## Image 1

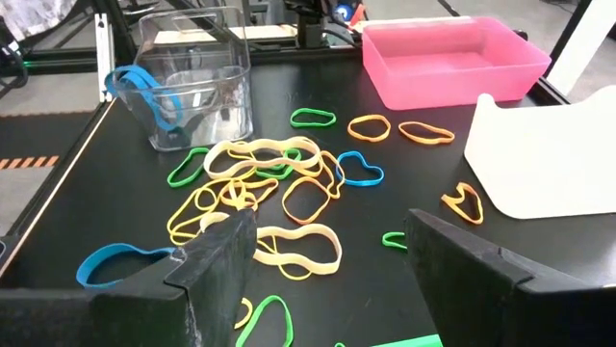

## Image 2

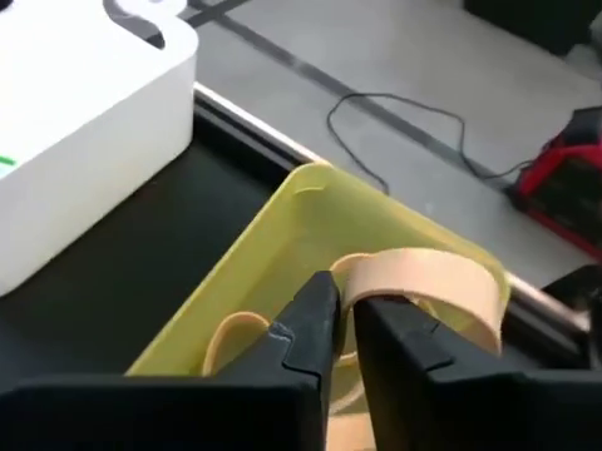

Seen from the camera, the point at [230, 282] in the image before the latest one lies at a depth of 8.0 cm.
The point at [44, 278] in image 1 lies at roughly 31.6 cm from the camera.
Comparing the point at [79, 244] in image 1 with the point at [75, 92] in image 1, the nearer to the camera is the point at [79, 244] in image 1.
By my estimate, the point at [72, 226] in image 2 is 24.0 cm from the camera.
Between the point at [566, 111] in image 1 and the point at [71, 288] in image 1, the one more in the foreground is the point at [71, 288] in image 1.
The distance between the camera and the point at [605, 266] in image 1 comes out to 30.6 cm.
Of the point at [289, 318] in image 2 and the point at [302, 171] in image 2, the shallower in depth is the point at [289, 318] in image 2.
